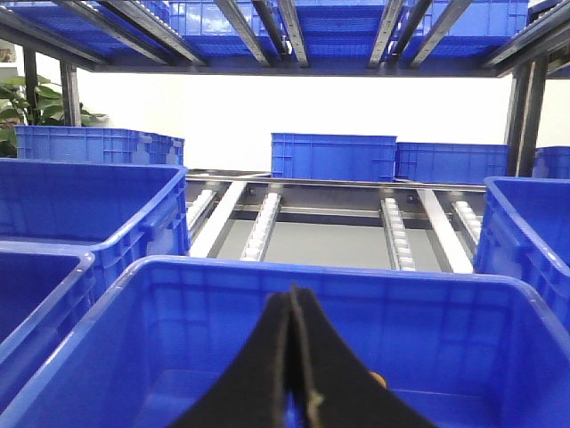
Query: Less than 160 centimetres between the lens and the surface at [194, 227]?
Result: yes
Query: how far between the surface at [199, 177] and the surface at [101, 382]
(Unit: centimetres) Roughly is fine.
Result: I get 81 centimetres.
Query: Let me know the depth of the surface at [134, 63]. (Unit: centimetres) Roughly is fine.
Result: Somewhere near 213 centimetres.
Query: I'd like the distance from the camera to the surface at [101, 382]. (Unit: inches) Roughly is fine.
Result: Roughly 16 inches from the viewpoint.
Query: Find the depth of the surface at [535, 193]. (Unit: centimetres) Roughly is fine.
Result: 75 centimetres, roughly.
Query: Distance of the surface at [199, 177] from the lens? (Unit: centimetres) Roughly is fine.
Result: Depth: 119 centimetres.
